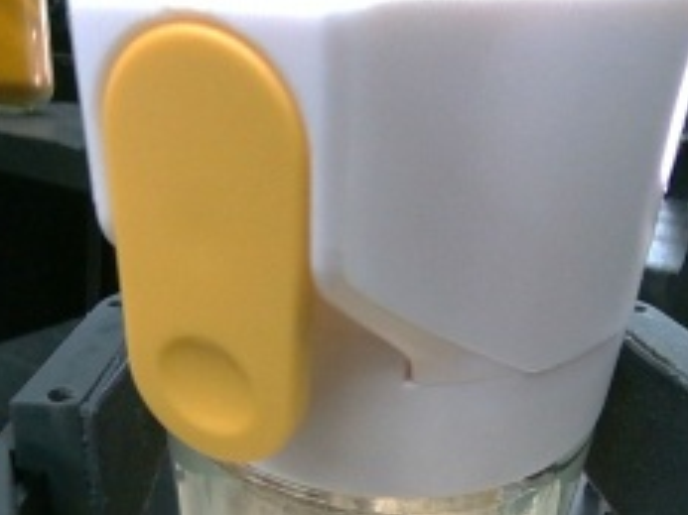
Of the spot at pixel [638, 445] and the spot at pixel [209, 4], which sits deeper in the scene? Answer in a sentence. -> When the spot at pixel [638, 445] and the spot at pixel [209, 4] are compared by camera distance, the farther is the spot at pixel [638, 445].
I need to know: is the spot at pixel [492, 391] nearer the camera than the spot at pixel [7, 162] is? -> Yes
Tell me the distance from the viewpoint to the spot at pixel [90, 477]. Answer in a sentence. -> From the lens, the spot at pixel [90, 477] is about 7.1 cm away.
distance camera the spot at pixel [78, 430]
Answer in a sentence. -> The distance from the camera to the spot at pixel [78, 430] is 7.0 cm.
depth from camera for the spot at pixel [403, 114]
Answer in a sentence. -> The camera sees the spot at pixel [403, 114] at a depth of 5.0 cm.
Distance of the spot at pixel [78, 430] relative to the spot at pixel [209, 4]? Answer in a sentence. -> The real-world distance between the spot at pixel [209, 4] and the spot at pixel [78, 430] is approximately 4.8 cm.
